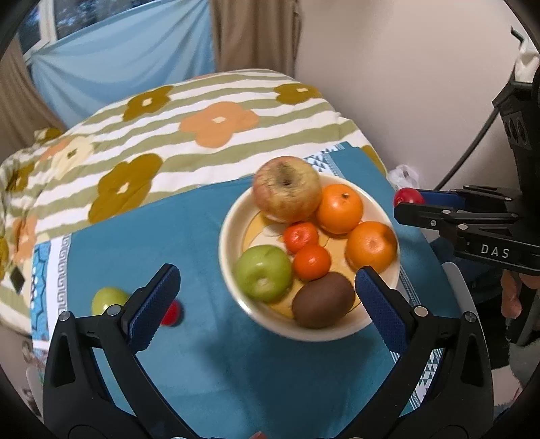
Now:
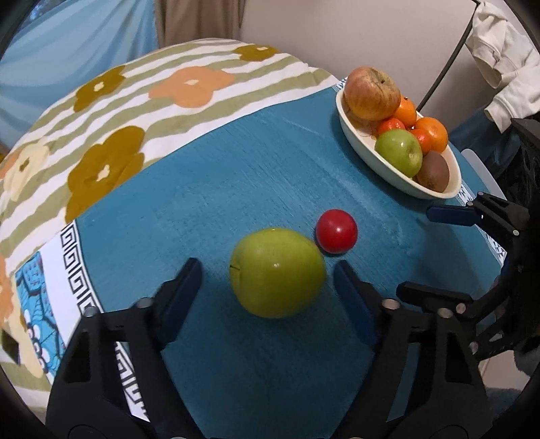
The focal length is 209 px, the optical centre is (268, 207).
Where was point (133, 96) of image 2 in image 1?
[168, 122]
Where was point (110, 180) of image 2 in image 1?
[125, 197]
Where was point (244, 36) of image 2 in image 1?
[298, 69]
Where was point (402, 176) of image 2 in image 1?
[238, 297]
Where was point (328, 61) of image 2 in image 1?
[367, 110]
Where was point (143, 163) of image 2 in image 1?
[147, 195]
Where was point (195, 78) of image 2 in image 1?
[224, 116]
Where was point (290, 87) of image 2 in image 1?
[306, 140]
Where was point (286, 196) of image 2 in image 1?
hidden
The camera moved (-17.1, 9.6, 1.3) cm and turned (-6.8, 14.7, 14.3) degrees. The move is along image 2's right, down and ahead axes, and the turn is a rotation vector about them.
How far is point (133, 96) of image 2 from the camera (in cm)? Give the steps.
In image 1: (168, 122)
Lens distortion: too large to triangulate
Depth: about 50.6 cm
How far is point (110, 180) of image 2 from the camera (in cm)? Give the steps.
In image 1: (125, 197)
Lens distortion: too large to triangulate
Depth: about 36.2 cm
